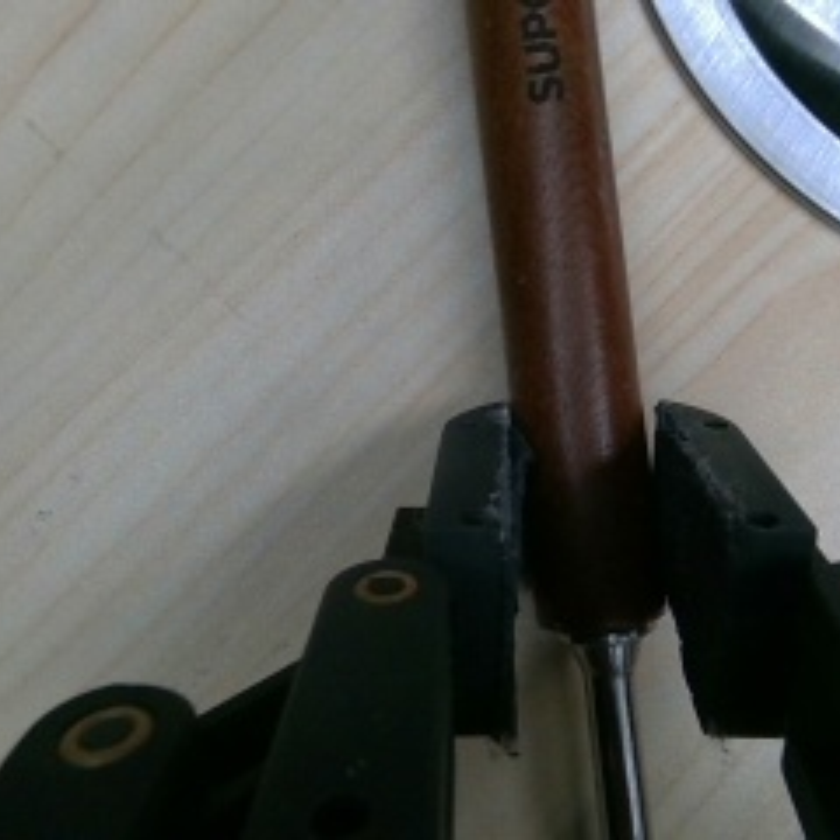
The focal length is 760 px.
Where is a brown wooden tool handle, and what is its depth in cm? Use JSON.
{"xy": [568, 299], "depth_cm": 8.9}
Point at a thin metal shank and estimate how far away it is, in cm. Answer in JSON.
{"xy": [624, 736], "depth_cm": 8.7}
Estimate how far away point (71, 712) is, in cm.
5.9
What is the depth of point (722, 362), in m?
0.116
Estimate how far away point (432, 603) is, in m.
0.067
